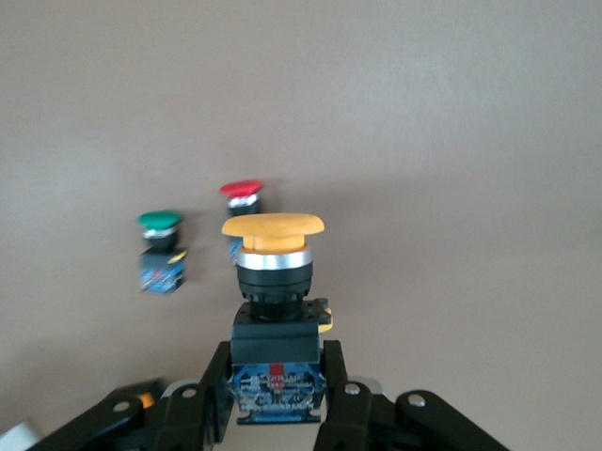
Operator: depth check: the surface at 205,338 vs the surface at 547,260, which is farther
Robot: surface at 205,338
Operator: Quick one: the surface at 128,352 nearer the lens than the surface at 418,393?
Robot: nope
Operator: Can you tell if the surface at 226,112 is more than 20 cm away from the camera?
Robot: yep
